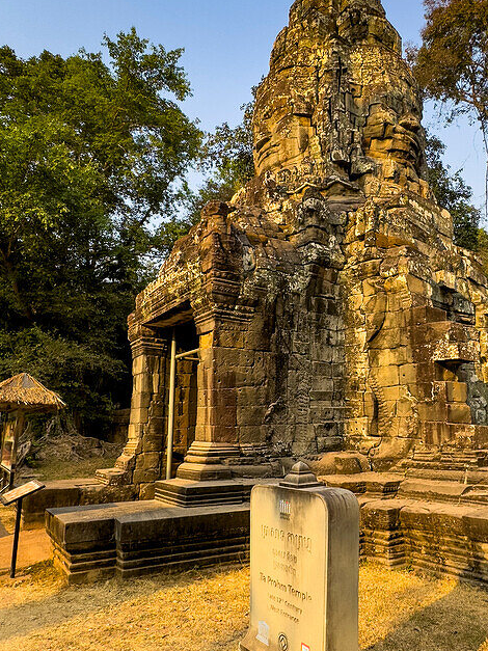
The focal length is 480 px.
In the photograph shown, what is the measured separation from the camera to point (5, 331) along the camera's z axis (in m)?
18.1

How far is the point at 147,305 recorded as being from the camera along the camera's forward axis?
9598 millimetres

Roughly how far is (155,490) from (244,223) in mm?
5116

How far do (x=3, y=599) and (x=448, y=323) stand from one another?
6.96 meters

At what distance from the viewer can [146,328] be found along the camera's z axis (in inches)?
389

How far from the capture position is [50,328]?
19.2 metres

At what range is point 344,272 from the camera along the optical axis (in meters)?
9.62

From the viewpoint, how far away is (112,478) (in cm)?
885

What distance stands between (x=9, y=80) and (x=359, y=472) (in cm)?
2361

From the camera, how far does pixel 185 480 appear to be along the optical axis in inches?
276

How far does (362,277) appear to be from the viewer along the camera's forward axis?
9.29 m

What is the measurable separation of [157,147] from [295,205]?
14729mm

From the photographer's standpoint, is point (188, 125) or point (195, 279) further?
point (188, 125)

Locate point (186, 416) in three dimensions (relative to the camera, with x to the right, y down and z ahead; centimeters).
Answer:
(-113, 191, 1010)

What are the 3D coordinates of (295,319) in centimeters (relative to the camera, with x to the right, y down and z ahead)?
(99, -11, 870)

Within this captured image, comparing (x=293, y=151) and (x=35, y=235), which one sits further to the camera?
(x=35, y=235)

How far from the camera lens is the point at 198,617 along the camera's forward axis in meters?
4.40

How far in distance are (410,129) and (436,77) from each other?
8510 millimetres

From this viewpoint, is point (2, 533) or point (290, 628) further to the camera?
point (2, 533)

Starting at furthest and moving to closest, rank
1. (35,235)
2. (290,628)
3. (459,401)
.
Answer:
(35,235)
(459,401)
(290,628)

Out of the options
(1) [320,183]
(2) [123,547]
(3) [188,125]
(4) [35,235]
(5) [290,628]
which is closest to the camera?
(5) [290,628]

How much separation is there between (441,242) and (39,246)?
47.8 ft

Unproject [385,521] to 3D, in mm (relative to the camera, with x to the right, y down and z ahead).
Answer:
(1821, 2493, 5784)
